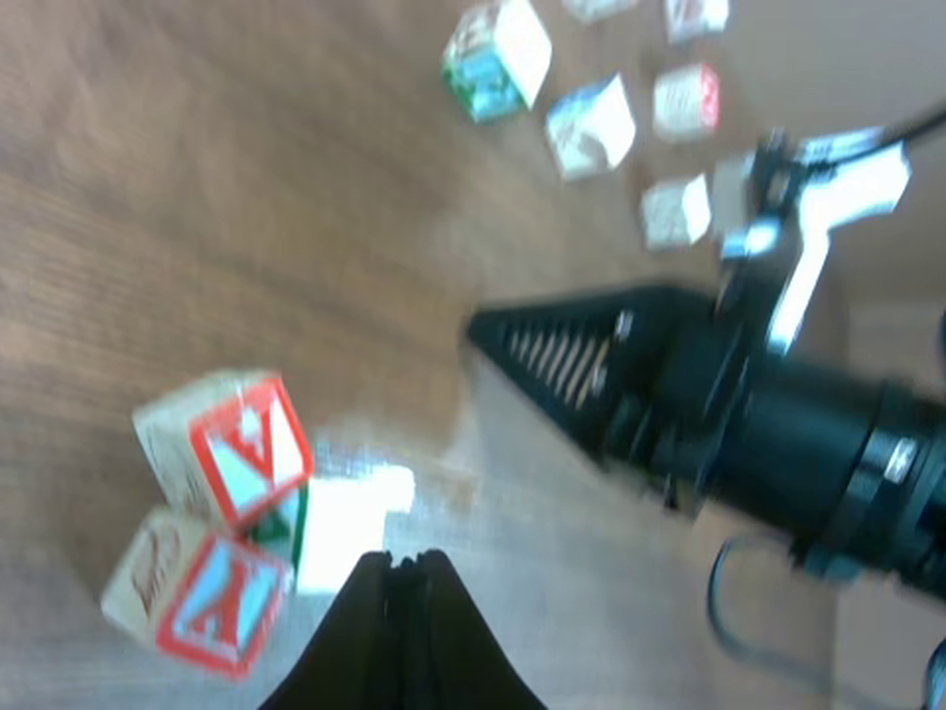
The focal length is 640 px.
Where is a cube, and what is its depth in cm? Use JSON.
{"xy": [497, 56], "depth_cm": 24.2}
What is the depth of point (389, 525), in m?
0.235
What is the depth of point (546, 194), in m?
0.316
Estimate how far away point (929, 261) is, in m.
0.709
